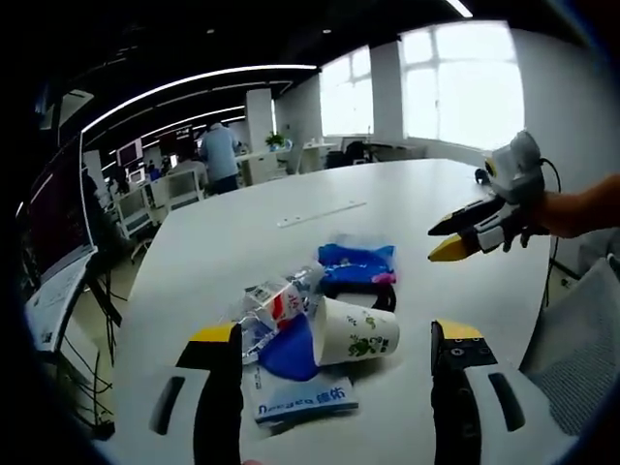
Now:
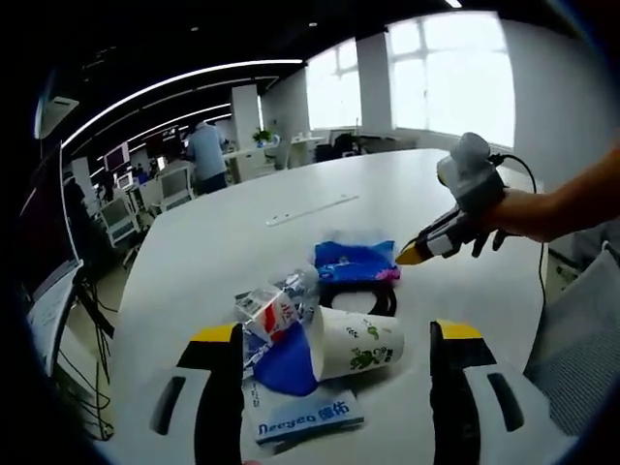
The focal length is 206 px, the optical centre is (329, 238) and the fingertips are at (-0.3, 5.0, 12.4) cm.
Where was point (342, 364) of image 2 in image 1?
[341, 351]
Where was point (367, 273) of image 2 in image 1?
[366, 275]
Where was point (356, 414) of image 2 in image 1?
[351, 399]
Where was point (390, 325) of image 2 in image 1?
[388, 318]
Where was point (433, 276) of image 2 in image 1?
[433, 279]
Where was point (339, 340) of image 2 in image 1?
[339, 327]
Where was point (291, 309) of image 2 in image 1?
[297, 300]
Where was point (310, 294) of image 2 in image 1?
[316, 290]
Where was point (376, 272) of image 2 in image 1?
[373, 274]
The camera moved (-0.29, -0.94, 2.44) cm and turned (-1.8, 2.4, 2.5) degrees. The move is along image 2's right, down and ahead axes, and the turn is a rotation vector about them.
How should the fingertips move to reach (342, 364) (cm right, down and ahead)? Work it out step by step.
In image 1: (341, 351)
Lens distortion: too large to triangulate
Estimated depth ~ 15.2 cm
Right of the camera ~ 1.1 cm
Down from the camera ~ 10.8 cm
From the fingertips = (right, down, depth) - fingertips = (1.1, 10.8, 15.2) - (-0.3, 5.0, 12.4) = (1.4, 5.8, 2.8) cm
If I closed now, would that point be between the fingertips? no
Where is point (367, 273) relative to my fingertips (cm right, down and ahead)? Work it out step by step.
In image 1: (366, 275)
Lens distortion: small
Corrected for the turn = (366, 275) rotated by (1.8, -2.4, -2.5) degrees = (358, 267)
Disparity in x = 358 - 367 = -9 px, too small to triangulate
Estimated depth ~ 29.0 cm
Right of the camera ~ 5.4 cm
Down from the camera ~ 5.1 cm
From the fingertips = (right, down, depth) - fingertips = (5.4, 5.1, 29.0) - (-0.3, 5.0, 12.4) = (5.7, 0.1, 16.6) cm
If I closed now, would that point be between the fingertips? no
